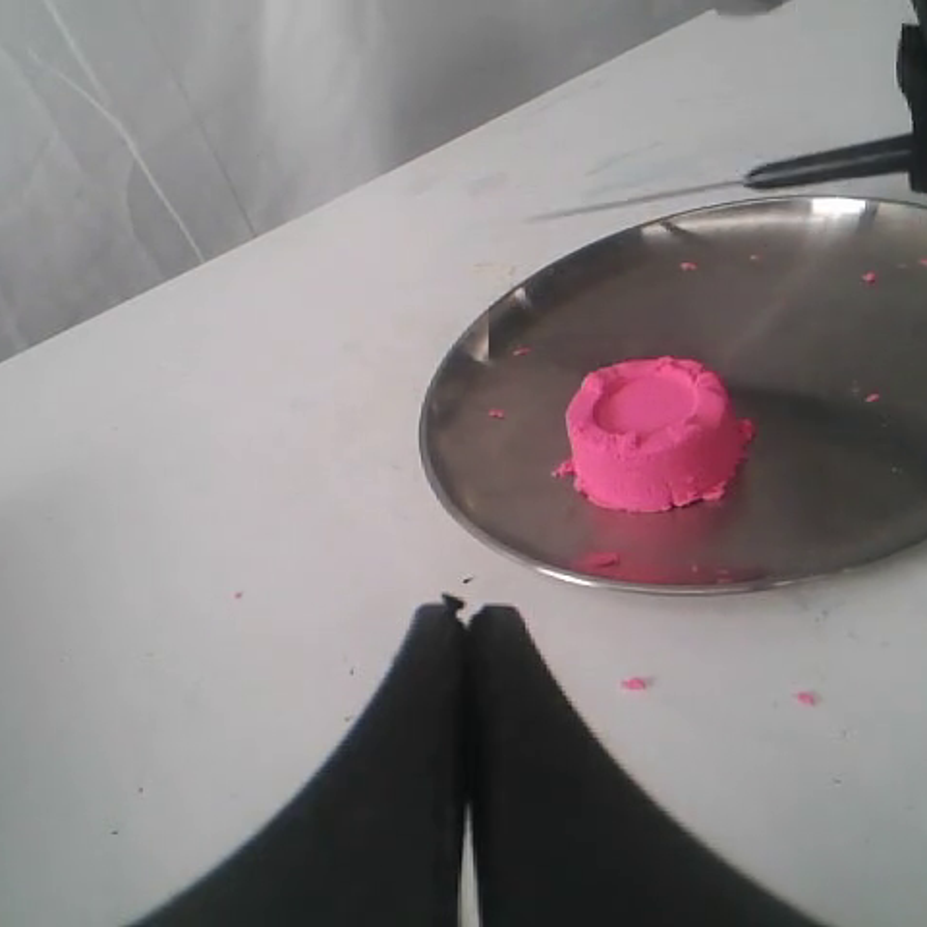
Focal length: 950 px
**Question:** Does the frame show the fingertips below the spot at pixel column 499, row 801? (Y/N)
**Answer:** N.

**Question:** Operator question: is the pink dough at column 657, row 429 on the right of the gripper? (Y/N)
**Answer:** Y

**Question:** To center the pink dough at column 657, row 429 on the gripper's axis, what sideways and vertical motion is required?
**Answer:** Aligning the claw with the pink dough at column 657, row 429 in the gripper's own frame takes 7.2 cm to the right and 5.4 cm down.

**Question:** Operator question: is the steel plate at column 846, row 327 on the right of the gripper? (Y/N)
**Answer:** Y

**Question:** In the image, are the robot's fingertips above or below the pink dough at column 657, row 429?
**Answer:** The robot's fingertips appear below the pink dough at column 657, row 429 in the image.

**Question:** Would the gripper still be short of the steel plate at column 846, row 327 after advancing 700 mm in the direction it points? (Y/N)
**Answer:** N

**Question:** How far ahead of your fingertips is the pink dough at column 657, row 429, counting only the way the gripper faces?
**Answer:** 22.5 cm ahead.

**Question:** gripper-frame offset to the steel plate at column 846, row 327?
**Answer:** Move 16.4 cm to the right, 3.4 cm down and 29.4 cm forward.

